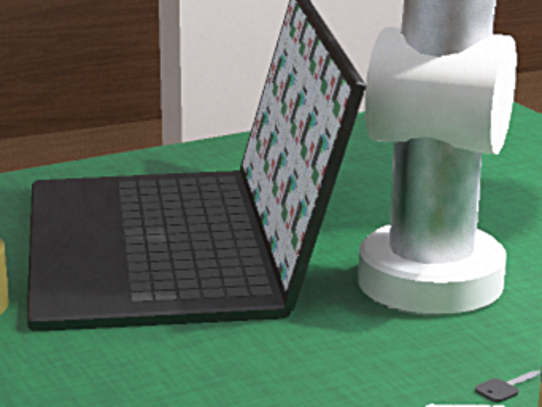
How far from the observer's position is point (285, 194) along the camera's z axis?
120.1cm

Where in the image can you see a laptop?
(204, 217)

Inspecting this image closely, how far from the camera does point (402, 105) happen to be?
3.590 ft

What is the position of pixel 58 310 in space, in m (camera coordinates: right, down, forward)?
(-0.165, 0.083, 1.115)

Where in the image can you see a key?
(503, 388)

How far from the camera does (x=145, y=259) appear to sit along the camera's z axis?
47.36 inches

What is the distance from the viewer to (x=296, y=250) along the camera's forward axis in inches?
44.36

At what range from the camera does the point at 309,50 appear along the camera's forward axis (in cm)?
122.9

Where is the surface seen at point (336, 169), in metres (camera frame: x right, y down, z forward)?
(0.048, -0.025, 1.089)

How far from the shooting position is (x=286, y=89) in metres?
1.278

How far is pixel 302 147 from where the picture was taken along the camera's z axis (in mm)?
1178

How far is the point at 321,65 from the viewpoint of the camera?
1175 millimetres
